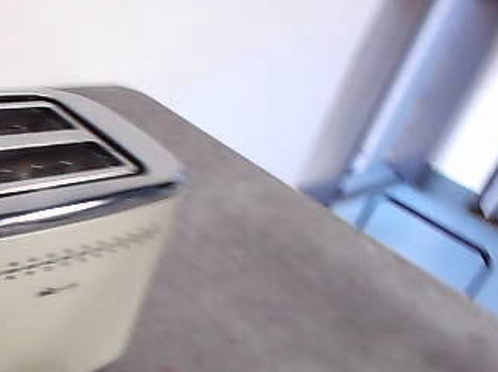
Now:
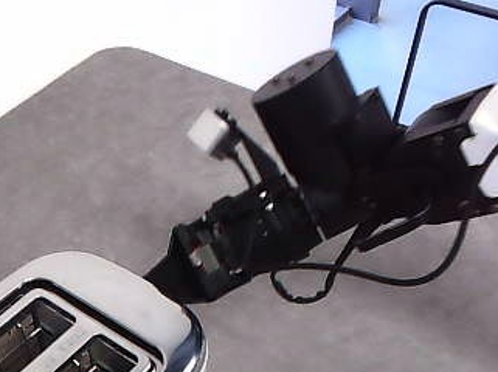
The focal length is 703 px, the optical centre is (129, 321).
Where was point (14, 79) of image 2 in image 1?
[35, 61]
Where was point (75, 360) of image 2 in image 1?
[62, 152]
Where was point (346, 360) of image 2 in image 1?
[269, 332]
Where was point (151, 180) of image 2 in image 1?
hidden
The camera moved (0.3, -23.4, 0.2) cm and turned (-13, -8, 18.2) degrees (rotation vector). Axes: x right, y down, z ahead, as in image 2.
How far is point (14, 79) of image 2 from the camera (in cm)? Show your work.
Match in image 1: (35, 61)
Lens distortion: small
Corrected for the turn = (35, 61) rotated by (13, 8, -18.2) degrees = (17, -98)
Disparity in y = -98 - 79 = -177 px
Pixels from centre = -98 - 321 = -419 px
Depth = (focal length * move down - pixels from centre * move ahead) / disparity = (703 * (-23.4) - (-419) * 0.2) / (-177) = (-16450.2 - (-83.8)) / (-177) = -16366.4 / (-177) = 92.5 cm
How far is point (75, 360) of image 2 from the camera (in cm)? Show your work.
Match in image 1: (62, 152)
Lens distortion: small
Corrected for the turn = (62, 152) rotated by (13, 8, -18.2) degrees = (78, -8)
Disparity in y = -8 - 360 = -368 px
Pixels from centre = -8 - 321 = -329 px
Depth = (focal length * move down - pixels from centre * move ahead) / disparity = (703 * (-23.4) - (-329) * 0.2) / (-368) = (-16450.2 - (-65.8)) / (-368) = -16384.4 / (-368) = 44.5 cm
